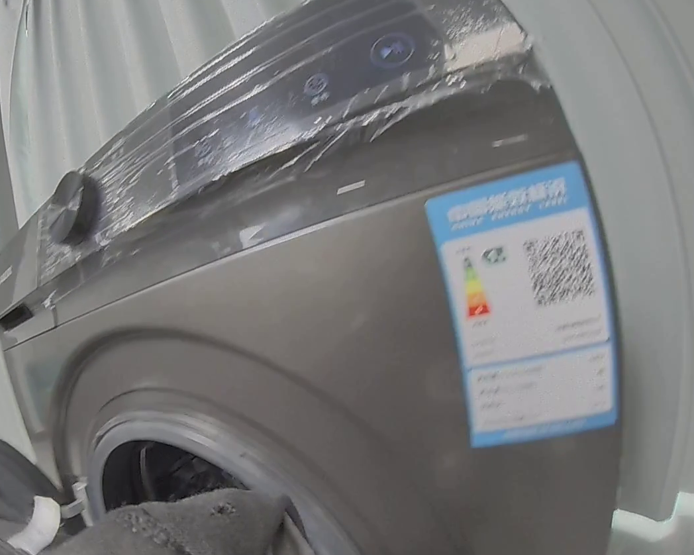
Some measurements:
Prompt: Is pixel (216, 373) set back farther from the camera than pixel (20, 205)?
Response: no

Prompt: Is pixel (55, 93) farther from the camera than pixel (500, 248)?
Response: yes

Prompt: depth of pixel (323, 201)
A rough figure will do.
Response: 6 inches

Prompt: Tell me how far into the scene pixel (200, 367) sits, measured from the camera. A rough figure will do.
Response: 8 inches

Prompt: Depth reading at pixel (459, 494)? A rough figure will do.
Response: 6 inches

